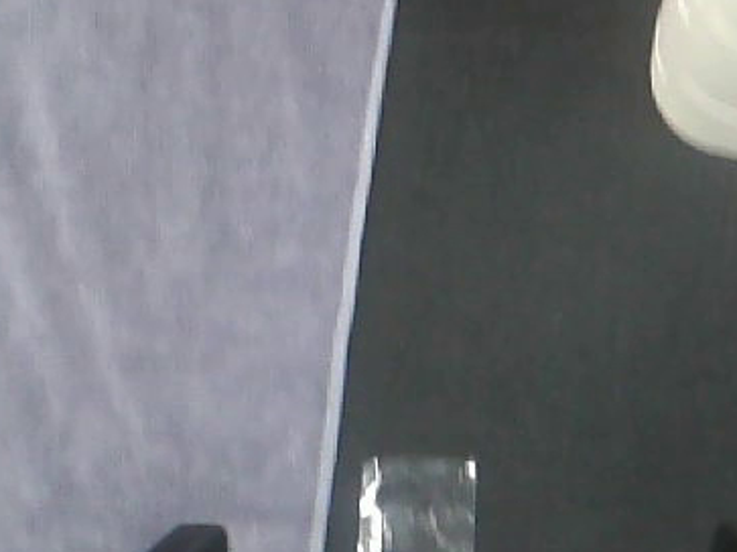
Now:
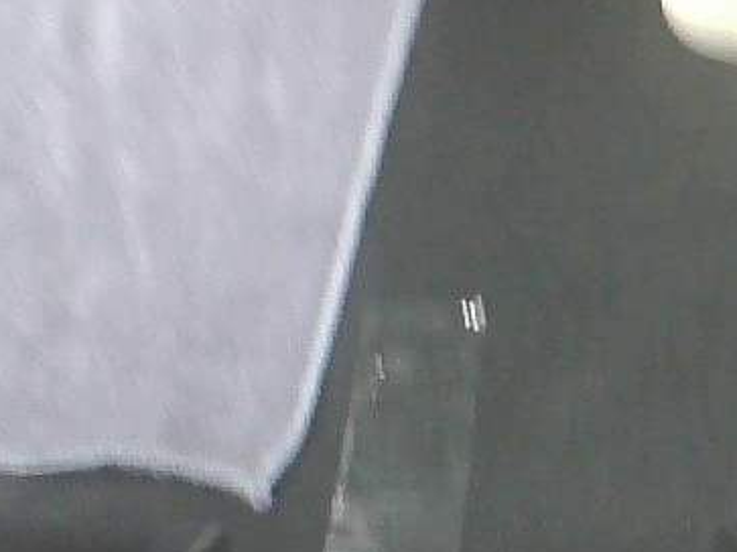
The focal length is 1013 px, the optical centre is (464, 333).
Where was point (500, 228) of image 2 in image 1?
[486, 366]
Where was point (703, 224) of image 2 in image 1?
[687, 354]
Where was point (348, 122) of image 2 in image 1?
[321, 243]
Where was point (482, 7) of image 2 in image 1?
[452, 83]
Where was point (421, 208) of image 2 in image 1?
[406, 345]
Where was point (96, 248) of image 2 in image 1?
[84, 406]
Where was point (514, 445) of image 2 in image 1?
out of view
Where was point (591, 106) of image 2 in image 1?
[575, 214]
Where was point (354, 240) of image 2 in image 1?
[342, 386]
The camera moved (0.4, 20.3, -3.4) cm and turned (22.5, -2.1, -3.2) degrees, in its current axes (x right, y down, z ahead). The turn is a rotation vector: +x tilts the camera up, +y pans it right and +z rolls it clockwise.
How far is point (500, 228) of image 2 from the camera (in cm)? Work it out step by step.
Match in image 1: (486, 366)
Lens distortion: small
With the camera's turn undone = (486, 366) rotated by (-22.5, 2.1, 3.2) degrees = (514, 794)
Shift in y = 794 − 228 = 566 px
Pixels from centre = 794 − 333 = 461 px
Depth = (focal length × move down − pixels from centre × move ahead) / shift = (1013 × 20.3 − 461 × (-3.4)) / 566 = (20563.9 − (-1567.4)) / 566 = 22131.3 / 566 = 39.1 cm
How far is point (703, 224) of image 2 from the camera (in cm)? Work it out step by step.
Match in image 1: (687, 354)
Lens distortion: small
With the camera's turn undone = (687, 354) rotated by (-22.5, 2.1, 3.2) degrees = (736, 795)
Shift in y = 795 − 224 = 571 px
Pixels from centre = 795 − 333 = 462 px
Depth = (focal length × move down − pixels from centre × move ahead) / shift = (1013 × 20.3 − 462 × (-3.4)) / 571 = (20563.9 − (-1570.8)) / 571 = 22134.7 / 571 = 38.8 cm
